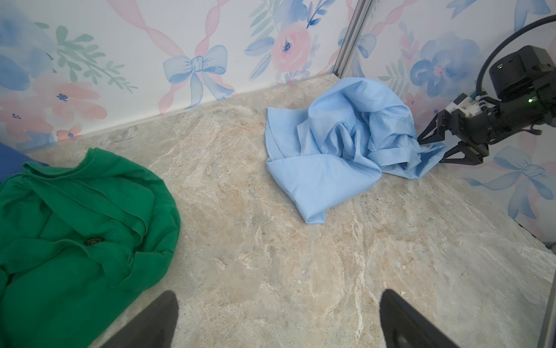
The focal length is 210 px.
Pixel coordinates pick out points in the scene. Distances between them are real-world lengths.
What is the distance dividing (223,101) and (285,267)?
0.401 metres

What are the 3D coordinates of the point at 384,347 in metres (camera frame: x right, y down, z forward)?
(0.149, 0.225, 0.283)

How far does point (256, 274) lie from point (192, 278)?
0.089 metres

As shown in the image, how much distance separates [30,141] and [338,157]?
0.559m

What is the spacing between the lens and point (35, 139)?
37.1cm

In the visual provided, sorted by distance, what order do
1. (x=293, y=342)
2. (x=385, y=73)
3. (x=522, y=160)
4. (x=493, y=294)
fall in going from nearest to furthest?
(x=293, y=342), (x=493, y=294), (x=522, y=160), (x=385, y=73)

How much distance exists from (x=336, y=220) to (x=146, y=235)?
1.017 feet

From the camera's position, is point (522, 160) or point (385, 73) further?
point (385, 73)

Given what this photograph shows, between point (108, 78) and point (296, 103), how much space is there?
40.8 cm

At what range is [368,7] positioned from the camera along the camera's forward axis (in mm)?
630

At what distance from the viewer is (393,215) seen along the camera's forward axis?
42.1 centimetres

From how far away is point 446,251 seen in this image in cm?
39.6

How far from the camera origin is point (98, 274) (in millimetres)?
248

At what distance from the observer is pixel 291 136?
1.612ft

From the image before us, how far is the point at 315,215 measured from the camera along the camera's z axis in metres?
0.376

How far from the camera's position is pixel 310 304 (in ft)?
0.979

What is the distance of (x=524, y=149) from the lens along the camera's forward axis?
47.6 centimetres

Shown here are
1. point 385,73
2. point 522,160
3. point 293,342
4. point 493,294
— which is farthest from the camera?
point 385,73

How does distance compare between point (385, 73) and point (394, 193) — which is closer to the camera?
point (394, 193)

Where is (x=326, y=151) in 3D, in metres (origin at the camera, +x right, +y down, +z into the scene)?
(0.106, -0.046, 0.459)

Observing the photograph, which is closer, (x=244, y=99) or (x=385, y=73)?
(x=244, y=99)

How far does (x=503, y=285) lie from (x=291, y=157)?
0.447 metres

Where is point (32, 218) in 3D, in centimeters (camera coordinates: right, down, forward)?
(-28.5, 4.8, 24.3)
